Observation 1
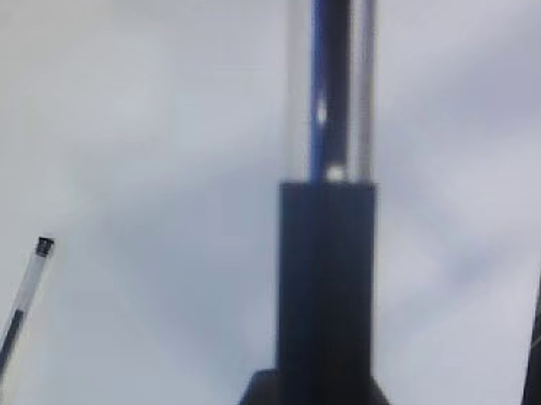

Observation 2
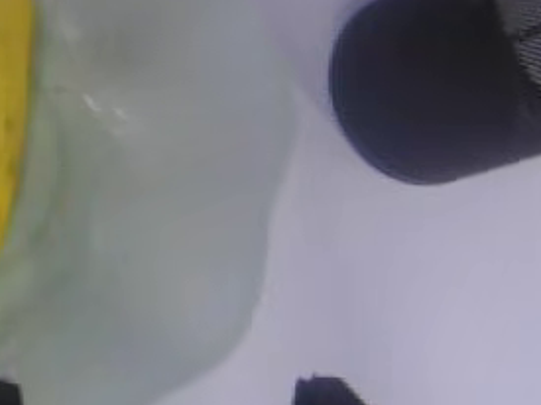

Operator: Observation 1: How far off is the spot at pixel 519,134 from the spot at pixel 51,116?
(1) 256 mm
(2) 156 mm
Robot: (1)
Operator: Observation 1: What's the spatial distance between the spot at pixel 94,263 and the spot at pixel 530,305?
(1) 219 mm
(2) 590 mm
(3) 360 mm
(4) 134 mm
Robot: (1)
